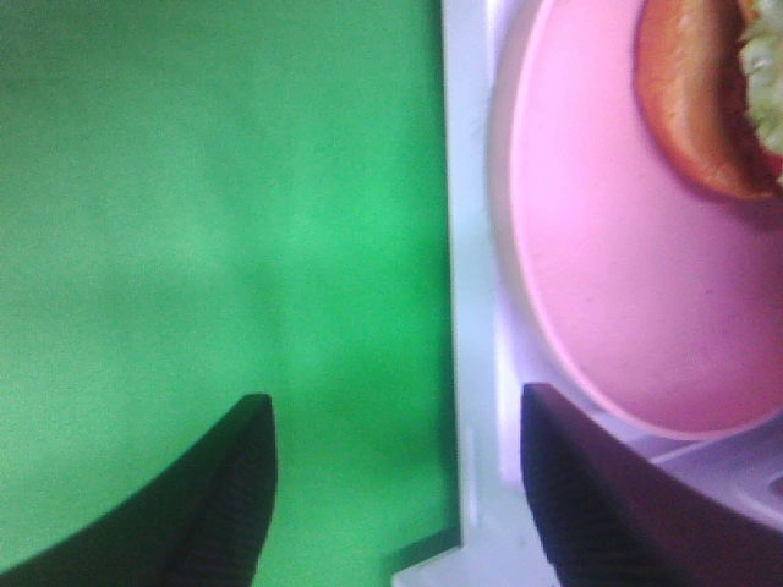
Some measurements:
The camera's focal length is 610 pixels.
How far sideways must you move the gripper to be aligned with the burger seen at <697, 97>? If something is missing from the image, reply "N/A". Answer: 107 millimeters to the right
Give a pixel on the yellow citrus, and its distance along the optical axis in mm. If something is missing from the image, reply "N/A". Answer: N/A
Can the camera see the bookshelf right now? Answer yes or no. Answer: no
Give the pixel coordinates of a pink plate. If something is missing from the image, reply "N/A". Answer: <612, 268>
